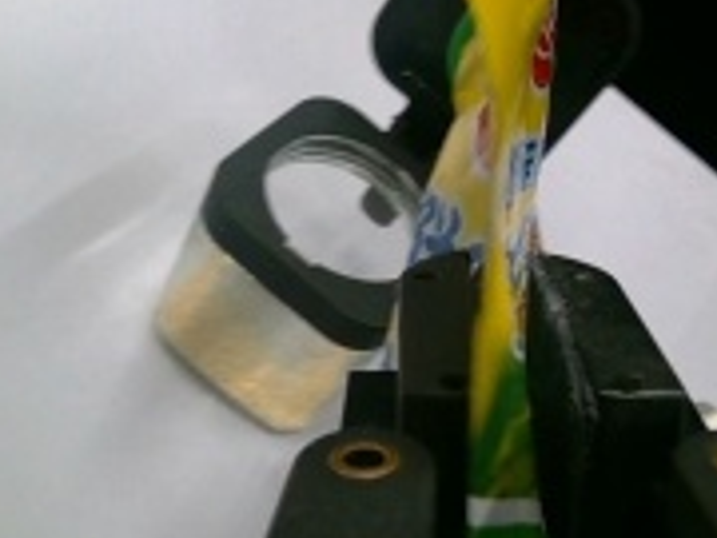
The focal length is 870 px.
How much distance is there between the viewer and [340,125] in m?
0.29

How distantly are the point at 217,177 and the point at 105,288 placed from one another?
80 millimetres

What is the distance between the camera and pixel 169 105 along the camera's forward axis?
0.38 meters

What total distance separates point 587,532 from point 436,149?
23.2 cm

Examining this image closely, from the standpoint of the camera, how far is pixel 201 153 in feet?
1.21

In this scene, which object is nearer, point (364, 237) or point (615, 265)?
point (364, 237)

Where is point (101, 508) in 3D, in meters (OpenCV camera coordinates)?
(-0.080, 0.075, 0.273)

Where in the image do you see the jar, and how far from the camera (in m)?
(268, 304), 0.265 m

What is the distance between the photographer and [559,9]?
26.5 cm

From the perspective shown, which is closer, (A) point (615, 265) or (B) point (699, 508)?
(B) point (699, 508)

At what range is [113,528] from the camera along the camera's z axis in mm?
271

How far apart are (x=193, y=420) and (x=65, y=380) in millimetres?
44

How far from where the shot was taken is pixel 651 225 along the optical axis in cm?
47.0

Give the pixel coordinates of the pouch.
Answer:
[507, 117]

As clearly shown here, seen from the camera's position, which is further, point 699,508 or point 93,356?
point 93,356

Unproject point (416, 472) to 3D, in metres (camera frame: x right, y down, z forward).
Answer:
(0.005, 0.017, 0.071)

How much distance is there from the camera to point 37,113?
1.138 feet

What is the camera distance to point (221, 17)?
1.380 feet
